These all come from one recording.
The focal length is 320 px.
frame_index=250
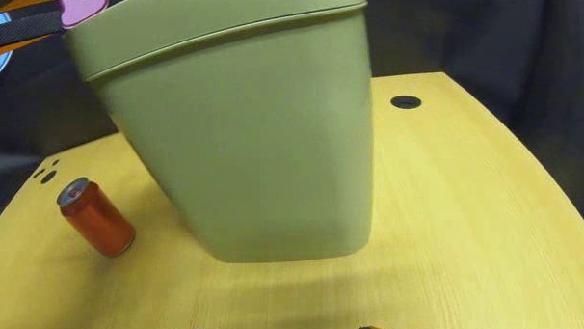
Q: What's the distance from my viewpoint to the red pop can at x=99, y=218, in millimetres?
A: approximately 322 mm
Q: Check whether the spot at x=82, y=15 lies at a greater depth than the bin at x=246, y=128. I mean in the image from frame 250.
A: yes
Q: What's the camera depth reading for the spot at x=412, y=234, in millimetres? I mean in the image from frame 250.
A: approximately 287 mm
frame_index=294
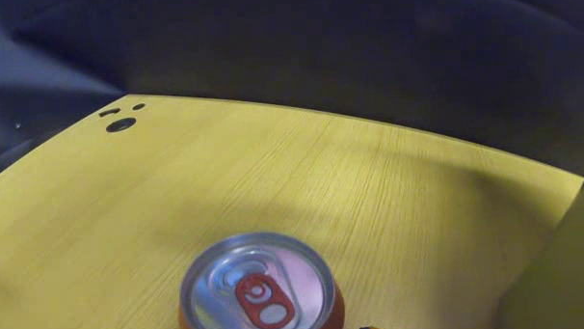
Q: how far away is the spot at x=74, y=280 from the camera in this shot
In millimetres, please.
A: approximately 206 mm
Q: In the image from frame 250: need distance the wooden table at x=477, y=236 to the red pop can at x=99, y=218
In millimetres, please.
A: approximately 426 mm
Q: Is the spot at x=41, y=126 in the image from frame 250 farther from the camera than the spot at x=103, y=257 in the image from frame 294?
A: yes
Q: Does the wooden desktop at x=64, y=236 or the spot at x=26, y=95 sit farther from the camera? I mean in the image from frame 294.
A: the spot at x=26, y=95
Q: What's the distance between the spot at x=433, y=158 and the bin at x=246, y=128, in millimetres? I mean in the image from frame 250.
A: approximately 274 mm
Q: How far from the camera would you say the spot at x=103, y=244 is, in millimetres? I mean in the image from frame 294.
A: approximately 247 mm
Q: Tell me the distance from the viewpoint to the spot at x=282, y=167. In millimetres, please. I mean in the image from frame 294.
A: approximately 348 mm
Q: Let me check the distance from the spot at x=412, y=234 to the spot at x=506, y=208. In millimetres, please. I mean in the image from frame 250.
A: approximately 120 mm
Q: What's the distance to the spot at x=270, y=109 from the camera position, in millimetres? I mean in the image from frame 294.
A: approximately 501 mm
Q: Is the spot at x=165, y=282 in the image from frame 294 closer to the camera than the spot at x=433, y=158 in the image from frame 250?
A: yes
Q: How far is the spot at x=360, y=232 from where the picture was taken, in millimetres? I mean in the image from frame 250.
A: approximately 270 mm
